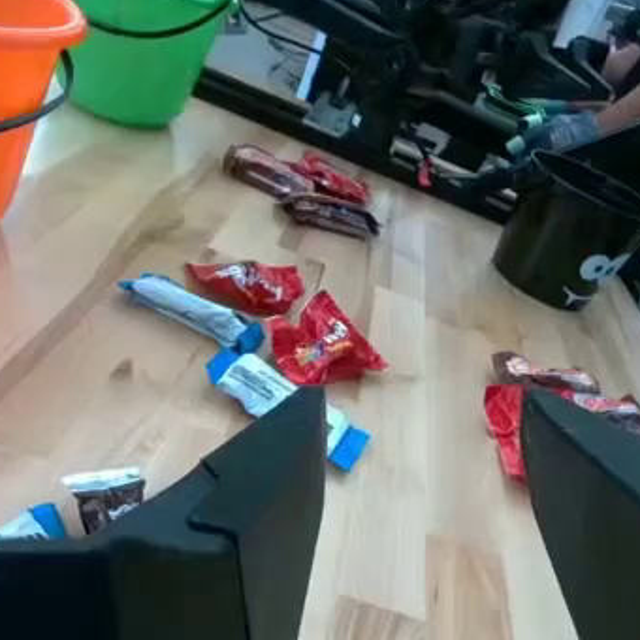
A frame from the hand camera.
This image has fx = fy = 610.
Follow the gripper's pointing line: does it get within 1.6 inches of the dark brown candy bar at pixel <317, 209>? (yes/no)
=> No
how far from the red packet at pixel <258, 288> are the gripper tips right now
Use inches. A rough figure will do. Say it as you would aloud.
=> Twelve inches
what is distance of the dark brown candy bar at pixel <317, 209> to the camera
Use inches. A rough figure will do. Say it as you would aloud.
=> Twenty-one inches
